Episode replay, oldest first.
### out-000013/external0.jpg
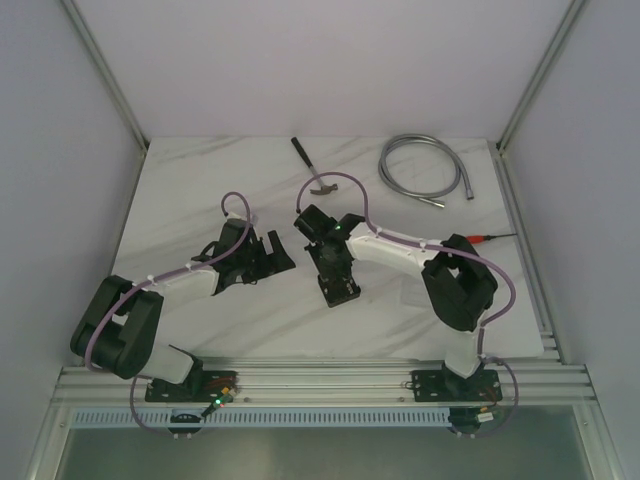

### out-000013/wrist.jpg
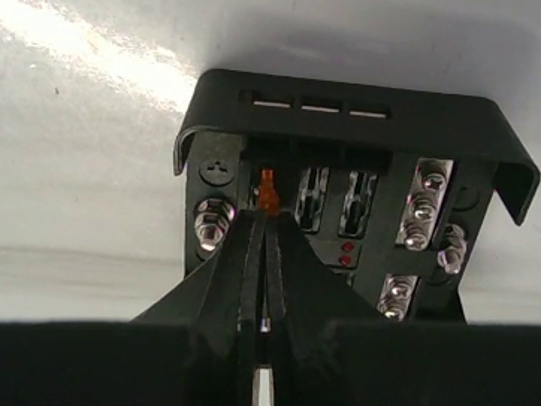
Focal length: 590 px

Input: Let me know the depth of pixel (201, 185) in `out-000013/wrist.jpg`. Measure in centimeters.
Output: 15.5
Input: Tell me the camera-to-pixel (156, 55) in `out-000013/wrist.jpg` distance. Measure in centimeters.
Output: 15.9
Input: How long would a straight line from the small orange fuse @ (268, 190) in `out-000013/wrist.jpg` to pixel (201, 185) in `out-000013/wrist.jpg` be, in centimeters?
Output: 1.8
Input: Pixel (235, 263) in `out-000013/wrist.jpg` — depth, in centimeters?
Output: 10.4
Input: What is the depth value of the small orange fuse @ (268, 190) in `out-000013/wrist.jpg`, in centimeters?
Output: 15.0
